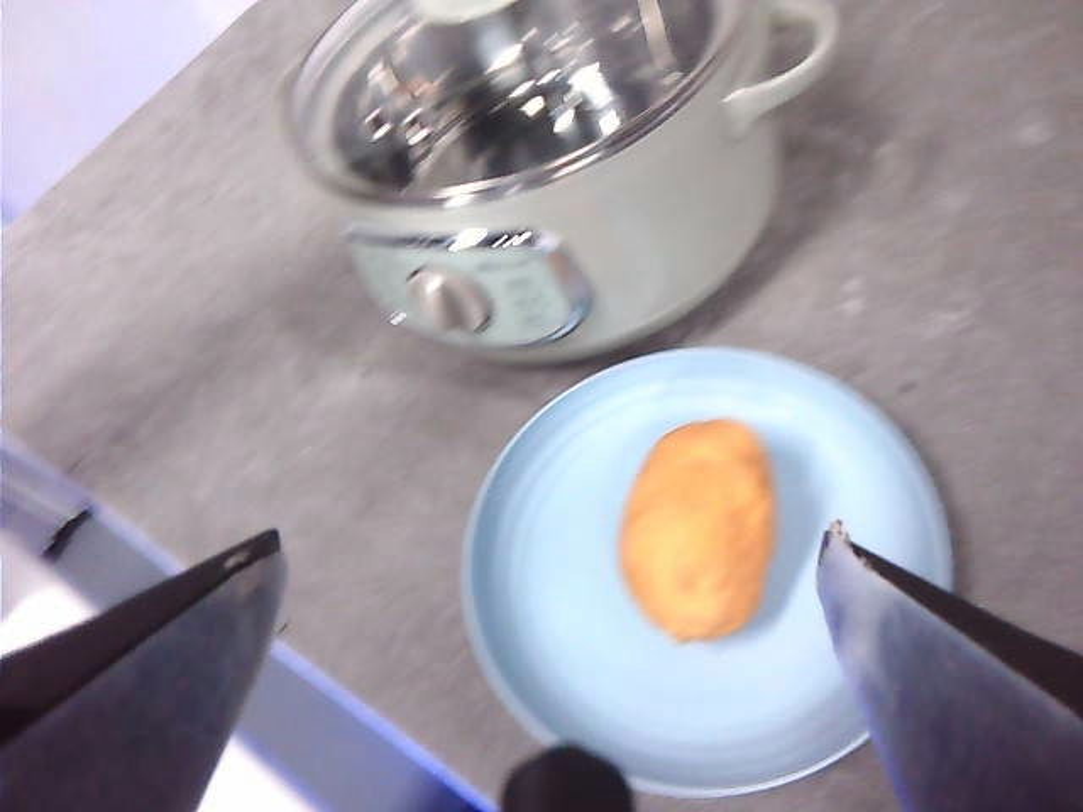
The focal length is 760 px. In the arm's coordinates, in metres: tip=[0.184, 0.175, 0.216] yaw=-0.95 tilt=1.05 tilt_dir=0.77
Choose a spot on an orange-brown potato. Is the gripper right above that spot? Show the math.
Orange-brown potato: at (698, 537)
Spot straight below the gripper: (683, 784)
Offset right in the picture ≈ 0.018 m
Offset up in the picture ≈ 0.077 m
Picture right, in the arm's axes = (cos(yaw), sin(yaw)) = (cos(-0.95), sin(-0.95)) = (0.582, -0.813)
Picture up, in the arm's axes = (-sin(yaw), cos(yaw)) = (0.813, 0.582)
Move = offset right · picture right + offset up · picture up = 0.018 · (0.582, -0.813) + 0.077 · (0.813, 0.582) = (0.073, 0.030) m
New position = tip + move = (0.184, 0.175) + (0.073, 0.030) = (0.257, 0.205) m
Length of the move = √(0.073² + 0.030²) = 0.079 m
Lined up (within 0.02 m)? 0.079 ≥ 0.02, so no
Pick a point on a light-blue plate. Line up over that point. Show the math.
Light-blue plate: at (747, 711)
Spot straight below the gripper: (683, 784)
Offset right in the picture ≈ 0.026 m
Offset up in the picture ≈ 0.028 m
Picture right, in the arm's axes = (cos(yaw), sin(yaw)) = (cos(-0.95), sin(-0.95)) = (0.582, -0.813)
Picture up, in the arm's axes = (-sin(yaw), cos(yaw)) = (0.813, 0.582)
Move = offset right · picture right + offset up · picture up = 0.026 · (0.582, -0.813) + 0.028 · (0.813, 0.582) = (0.038, -0.005) m
New position = tip + move = (0.184, 0.175) + (0.038, -0.005) = (0.222, 0.170) m
Length of the move = √(0.038² + (-0.005)²) = 0.038 m
Lined up before moving (within 0.02 m)? 0.038 ≥ 0.02, so no
